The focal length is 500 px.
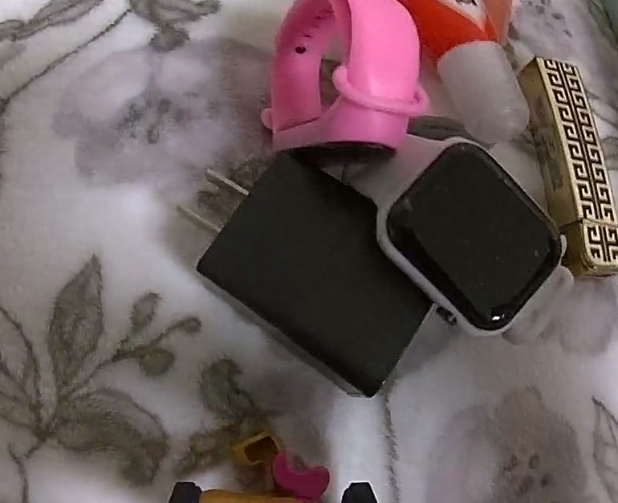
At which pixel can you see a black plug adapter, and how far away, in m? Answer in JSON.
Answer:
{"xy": [318, 279], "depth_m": 0.104}

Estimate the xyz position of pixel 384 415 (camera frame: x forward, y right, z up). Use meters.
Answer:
(0.118, 0.019, -0.040)

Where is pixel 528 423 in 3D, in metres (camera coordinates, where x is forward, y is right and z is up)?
(0.124, 0.063, -0.045)

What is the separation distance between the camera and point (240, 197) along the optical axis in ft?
0.420

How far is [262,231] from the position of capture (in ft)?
0.346

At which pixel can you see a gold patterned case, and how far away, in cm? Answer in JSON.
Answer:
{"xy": [581, 171], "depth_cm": 13.4}

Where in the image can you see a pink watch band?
(351, 67)

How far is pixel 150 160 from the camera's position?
12.8 cm

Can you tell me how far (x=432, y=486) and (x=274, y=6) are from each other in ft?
0.491

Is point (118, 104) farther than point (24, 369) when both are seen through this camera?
Yes

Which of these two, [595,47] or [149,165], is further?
[595,47]

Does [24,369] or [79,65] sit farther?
[79,65]

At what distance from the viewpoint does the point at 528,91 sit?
0.491ft

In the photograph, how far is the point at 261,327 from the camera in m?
0.120

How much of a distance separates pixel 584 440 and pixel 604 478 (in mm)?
16

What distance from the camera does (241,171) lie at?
13.0cm

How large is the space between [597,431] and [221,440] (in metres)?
0.113

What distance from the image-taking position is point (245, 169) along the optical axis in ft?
0.428

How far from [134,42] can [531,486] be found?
0.575 feet

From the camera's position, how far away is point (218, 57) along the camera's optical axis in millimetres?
139
